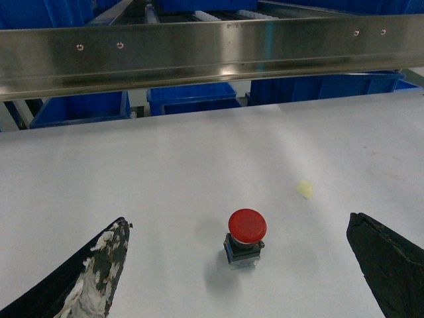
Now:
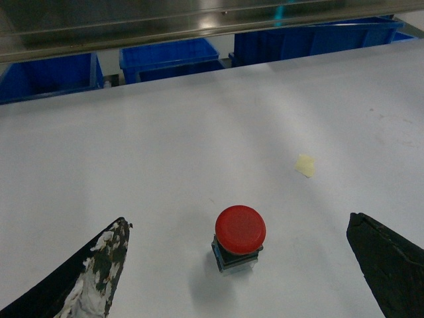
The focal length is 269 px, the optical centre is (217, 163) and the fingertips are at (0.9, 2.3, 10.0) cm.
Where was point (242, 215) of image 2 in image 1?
[249, 215]
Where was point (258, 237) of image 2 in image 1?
[261, 231]
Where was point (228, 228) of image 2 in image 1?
[238, 223]
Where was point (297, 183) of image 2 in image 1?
[297, 202]
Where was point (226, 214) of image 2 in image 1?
[236, 214]
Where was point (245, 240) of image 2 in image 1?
[250, 232]
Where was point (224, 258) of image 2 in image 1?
[233, 251]
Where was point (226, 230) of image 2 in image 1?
[236, 225]
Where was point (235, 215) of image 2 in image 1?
[244, 215]
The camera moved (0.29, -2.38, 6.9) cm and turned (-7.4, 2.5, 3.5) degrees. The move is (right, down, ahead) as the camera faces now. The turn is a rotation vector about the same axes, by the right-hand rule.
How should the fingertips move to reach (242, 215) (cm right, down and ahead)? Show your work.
Same point in image 1: (249, 215)
Lens distortion: small
With the camera's turn undone = (249, 215) rotated by (7.4, -2.5, -3.5) degrees = (239, 178)
Parallax in y = 178 - 215 = -37 px
Pixels from centre = 178 - 163 = 15 px
Depth = (focal length * move down - pixels from centre * move ahead) / parallax = (269 * (-2.38) - 15 * 6.9) / (-37) = (-640.22 - 103.5) / (-37) = -743.72 / (-37) = 20.1 cm
Right of the camera = (x - centre x) * depth / focal length = (242 - 217) * 20.1 / 269 = 1.9 cm
Down from the camera = (y - centre y) * depth / focal length = (215 - 163) * 20.1 / 269 = 3.9 cm
From the fingertips = (right, down, depth) - fingertips = (1.9, 3.9, 20.1) - (0.9, 2.3, 10.0) = (1.0, 1.6, 10.1) cm
Would closing now pinch that exact spot? no
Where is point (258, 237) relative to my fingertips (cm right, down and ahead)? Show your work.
Same point in image 1: (261, 231)
Lens distortion: small
With the camera's turn undone = (261, 231) rotated by (7.4, -2.5, -3.5) degrees = (251, 192)
Parallax in y = 192 - 237 = -45 px
Pixels from centre = 192 - 163 = 29 px
Depth = (focal length * move down - pixels from centre * move ahead) / parallax = (269 * (-2.38) - 29 * 6.9) / (-45) = (-640.22 - 200.1) / (-45) = -840.32 / (-45) = 18.7 cm
Right of the camera = (x - centre x) * depth / focal length = (258 - 217) * 18.7 / 269 = 2.9 cm
Down from the camera = (y - centre y) * depth / focal length = (237 - 163) * 18.7 / 269 = 5.1 cm
From the fingertips = (right, down, depth) - fingertips = (2.9, 5.1, 18.7) - (0.9, 2.3, 10.0) = (2.0, 2.8, 8.7) cm
Would closing now pinch that exact spot? no
